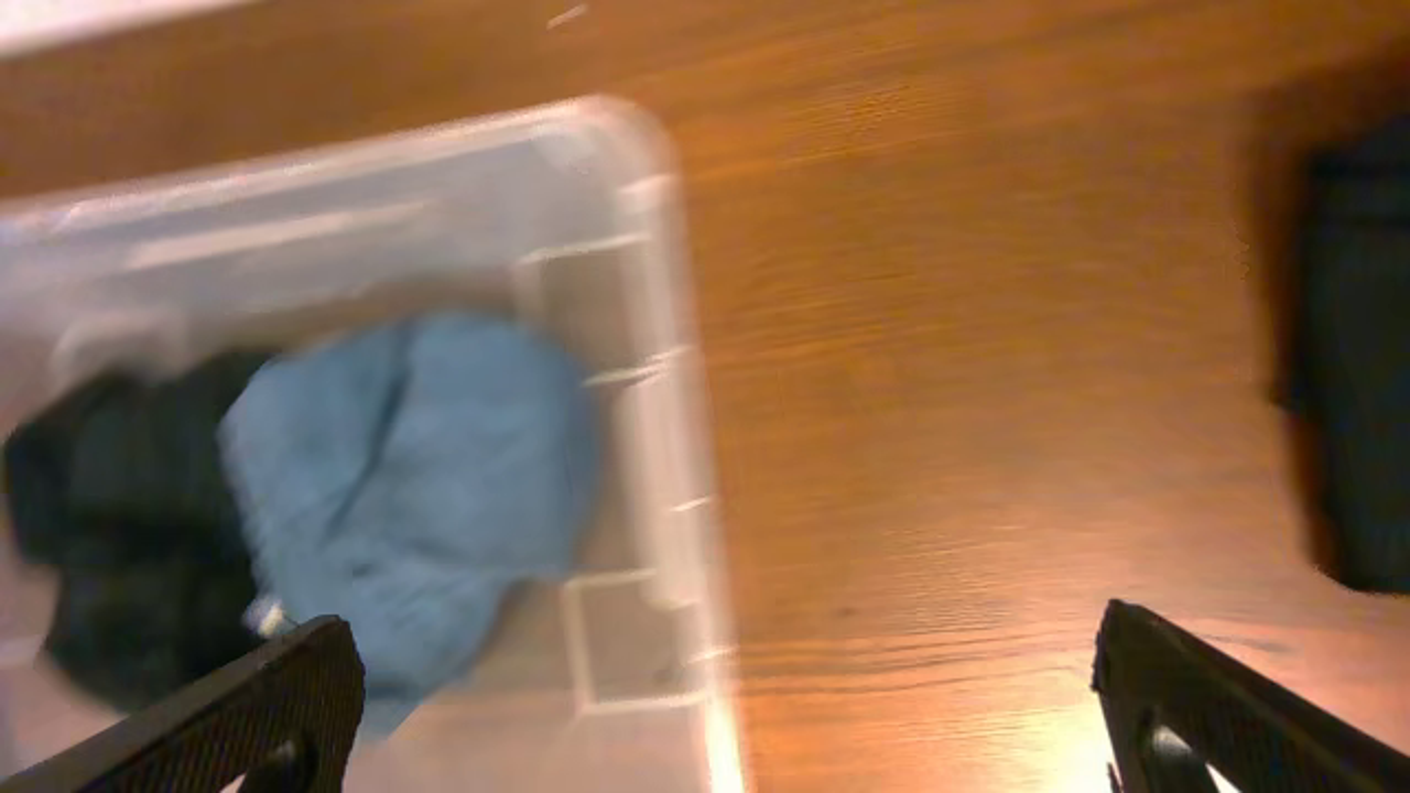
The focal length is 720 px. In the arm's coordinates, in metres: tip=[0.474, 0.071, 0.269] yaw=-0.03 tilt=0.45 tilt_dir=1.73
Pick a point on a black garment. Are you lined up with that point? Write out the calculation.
Black garment: pixel (1349, 395)
Where the gripper would land: (751, 469)
Offset right in the image ~ 0.271 m
Offset up in the image ~ 0.039 m
Image right, in the arm's axes = (cos(yaw), sin(yaw)) = (cos(-0.03), sin(-0.03)) = (1.000, -0.030)
Image up, in the arm's axes = (-sin(yaw), cos(yaw)) = (0.030, 1.000)
Move = offset right * image right + offset up * image up = 0.271 * (1.000, -0.030) + 0.039 * (0.030, 1.000) = (0.272, 0.031) m
New position = tip + move = (0.474, 0.071) + (0.272, 0.031) = (0.746, 0.102) m
Length of the move = sqrt(0.272**2 + 0.031**2) = 0.274 m
Lined up (within 0.02 m)? 0.274 >= 0.02, so no
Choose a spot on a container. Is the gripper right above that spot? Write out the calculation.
Container: pixel (507, 212)
Where the gripper would land: (751, 469)
Offset right in the image ~ -0.130 m
Offset up in the image ~ 0.136 m
Image right, in the arm's axes = (cos(yaw), sin(yaw)) = (cos(-0.03), sin(-0.03)) = (1.000, -0.030)
Image up, in the arm's axes = (-sin(yaw), cos(yaw)) = (0.030, 1.000)
Move = offset right * image right + offset up * image up = -0.130 * (1.000, -0.030) + 0.136 * (0.030, 1.000) = (-0.126, 0.140) m
New position = tip + move = (0.474, 0.071) + (-0.126, 0.140) = (0.348, 0.211) m
Length of the move = sqrt((-0.126)**2 + 0.140**2) = 0.188 m
Lined up (within 0.02 m)? 0.188 >= 0.02, so no
